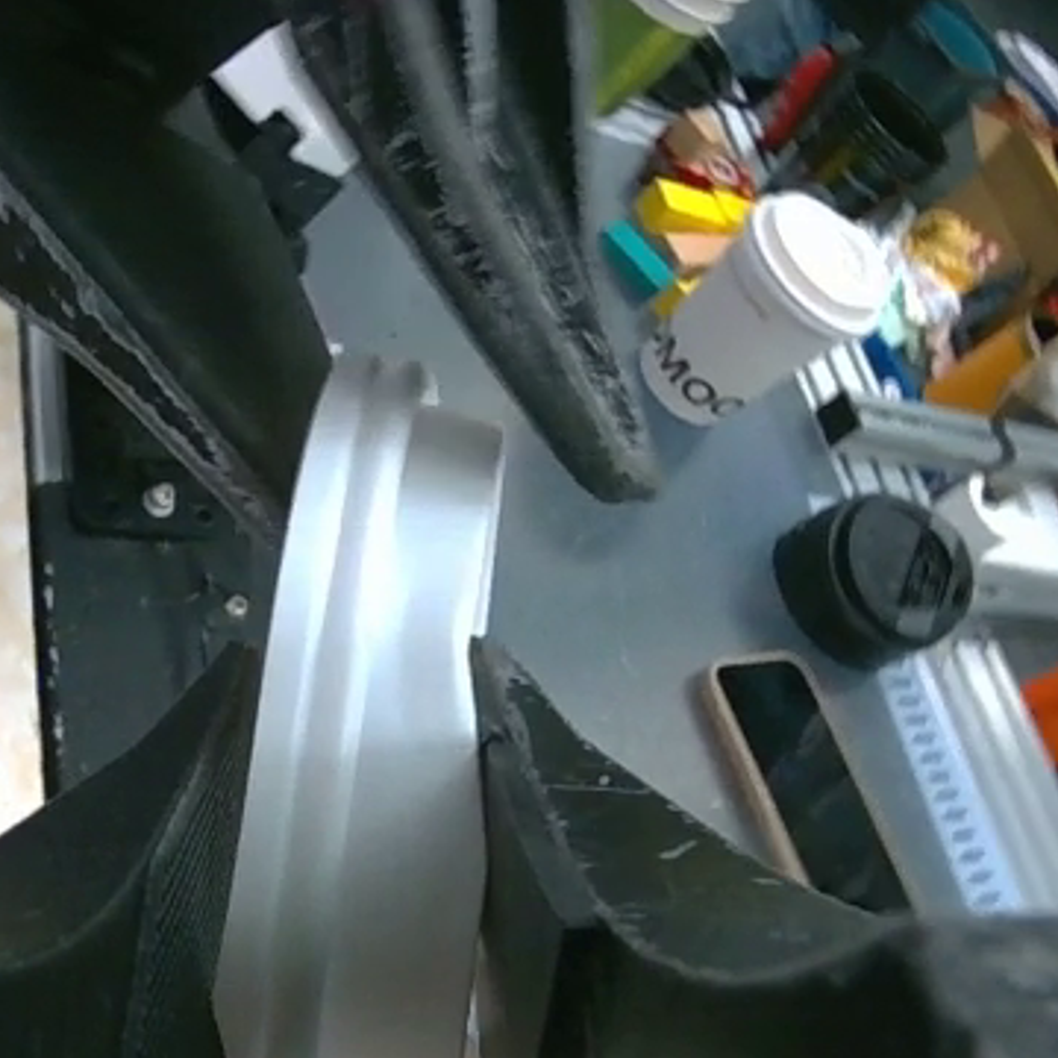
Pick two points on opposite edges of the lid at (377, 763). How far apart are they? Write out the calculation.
Actual size ≈ 1.9 cm
Endpoints: (254, 752), (477, 773)
Size in the image = √((477 - 254)² + (773 - 752)²) = 224 px
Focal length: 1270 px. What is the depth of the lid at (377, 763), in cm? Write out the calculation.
Depth = focal length × actual size / size in the image = 1270 × 1.9 / 224 = 10.8 cm
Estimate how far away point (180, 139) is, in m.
0.151
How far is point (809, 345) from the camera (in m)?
0.666
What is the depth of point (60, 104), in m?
0.129
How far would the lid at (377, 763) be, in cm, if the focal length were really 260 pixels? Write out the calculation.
Depth = focal length × actual size / size in the image = 260 × 1.9 / 224 = 2.2 cm
